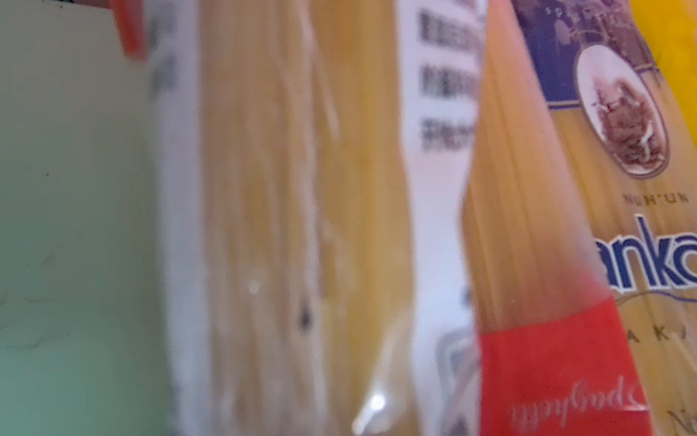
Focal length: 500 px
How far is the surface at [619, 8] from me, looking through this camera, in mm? The camera is 222 millimetres from the surface at [619, 8].
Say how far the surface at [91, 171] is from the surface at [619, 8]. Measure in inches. I'd say 8.9 inches.
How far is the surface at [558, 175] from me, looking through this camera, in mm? I'd estimate 163 millimetres.
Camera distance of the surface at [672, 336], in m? The surface at [672, 336] sits about 0.176 metres away.
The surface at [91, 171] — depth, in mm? I'd say 153 millimetres.
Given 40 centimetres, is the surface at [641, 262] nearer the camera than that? yep
